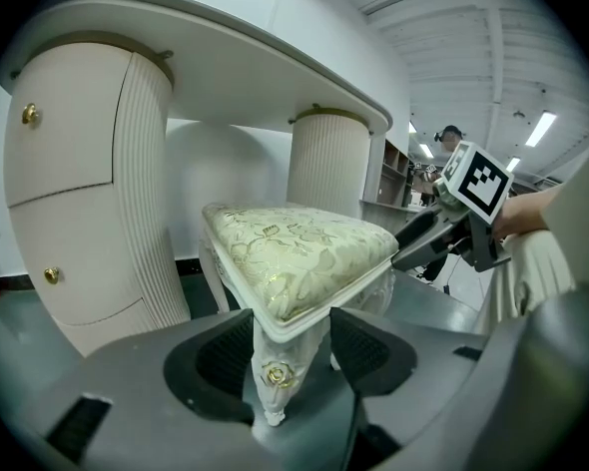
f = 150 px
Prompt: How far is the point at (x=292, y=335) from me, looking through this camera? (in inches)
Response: approximately 3.6 inches

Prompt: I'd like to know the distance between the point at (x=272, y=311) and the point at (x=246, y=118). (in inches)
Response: approximately 26.4 inches

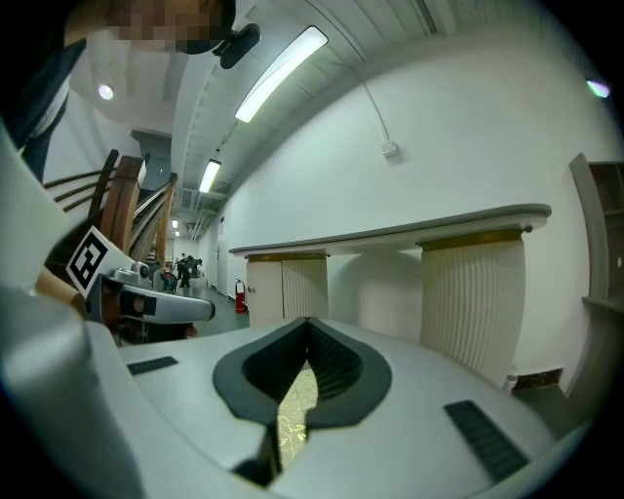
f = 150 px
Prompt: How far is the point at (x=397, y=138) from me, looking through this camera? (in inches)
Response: approximately 27.3 inches

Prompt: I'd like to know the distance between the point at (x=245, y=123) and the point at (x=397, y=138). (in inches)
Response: approximately 78.0 inches

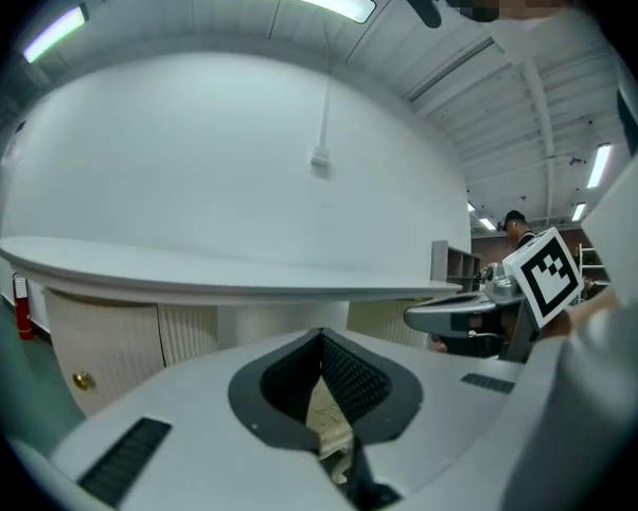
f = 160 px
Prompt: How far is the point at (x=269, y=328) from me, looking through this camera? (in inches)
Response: approximately 26.4 inches

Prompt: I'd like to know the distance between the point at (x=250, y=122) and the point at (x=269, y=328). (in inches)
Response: approximately 40.0 inches

